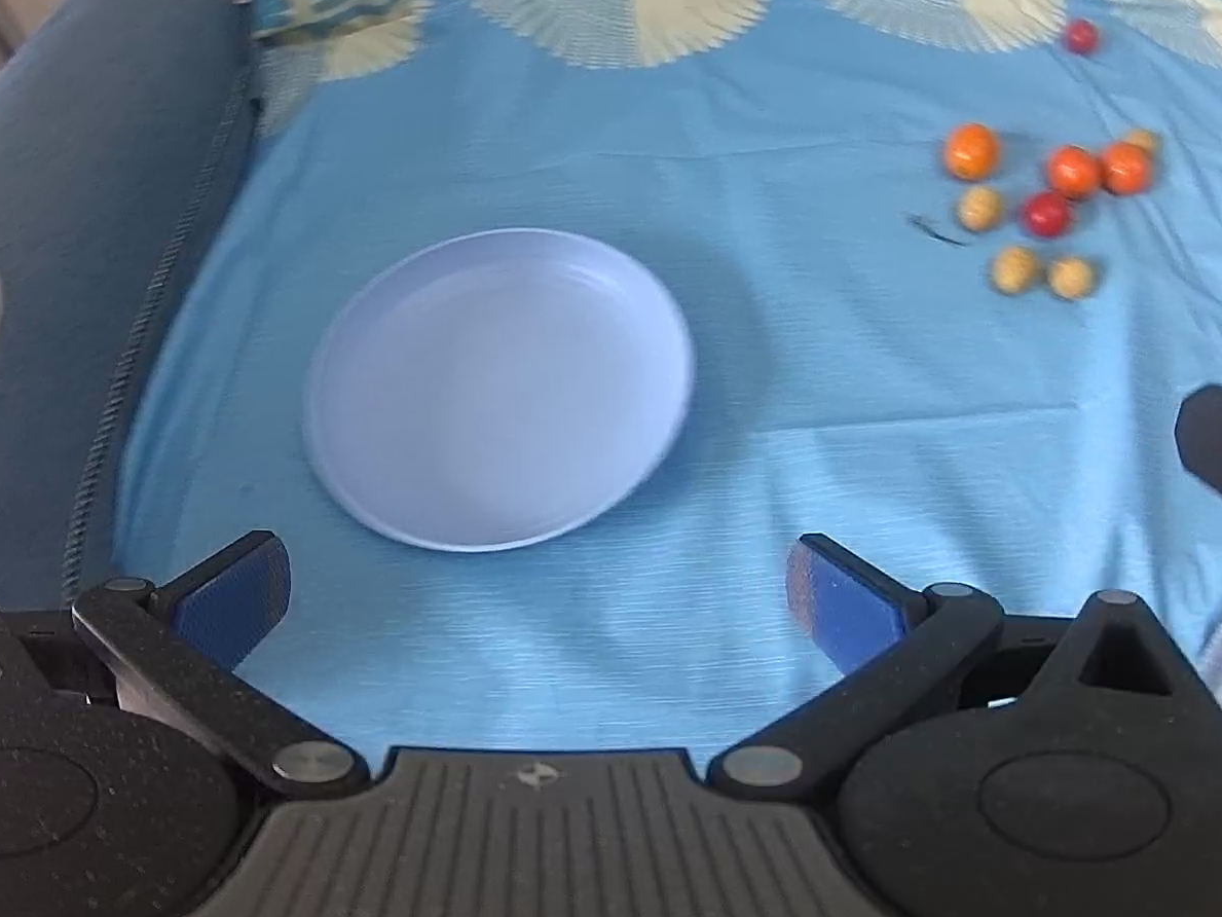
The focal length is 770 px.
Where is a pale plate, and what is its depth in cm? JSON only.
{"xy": [498, 389], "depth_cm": 40.3}
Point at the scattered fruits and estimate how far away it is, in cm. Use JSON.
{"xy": [1069, 173], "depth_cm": 40.9}
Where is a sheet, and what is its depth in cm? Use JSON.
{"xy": [565, 152], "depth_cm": 51.3}
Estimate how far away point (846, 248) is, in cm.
42.7
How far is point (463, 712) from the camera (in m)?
0.310
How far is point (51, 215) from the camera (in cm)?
37.7
